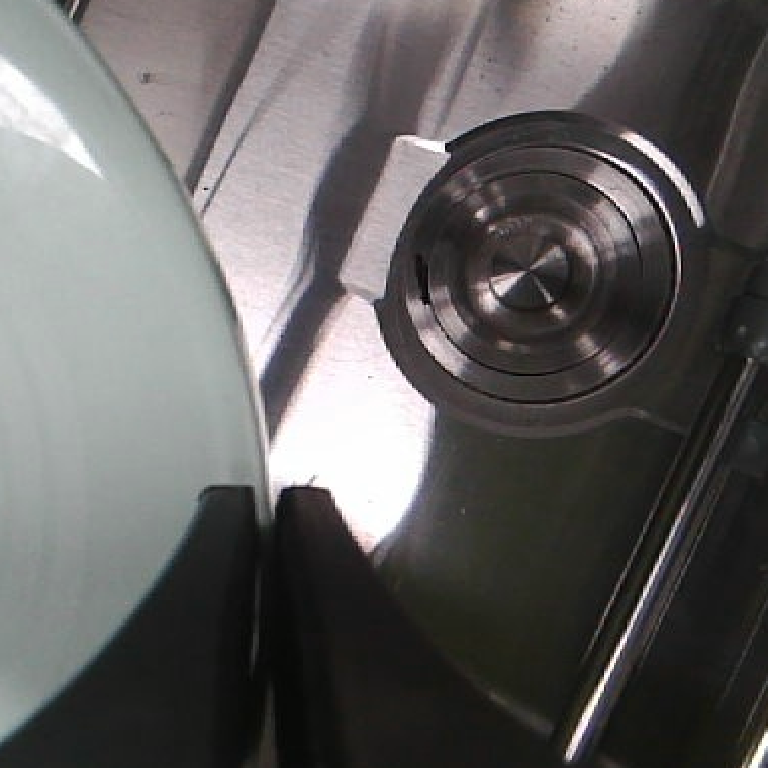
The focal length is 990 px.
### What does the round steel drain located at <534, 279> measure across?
About 4.5 inches across.

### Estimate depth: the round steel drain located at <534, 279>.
Depth: 16.3 inches.

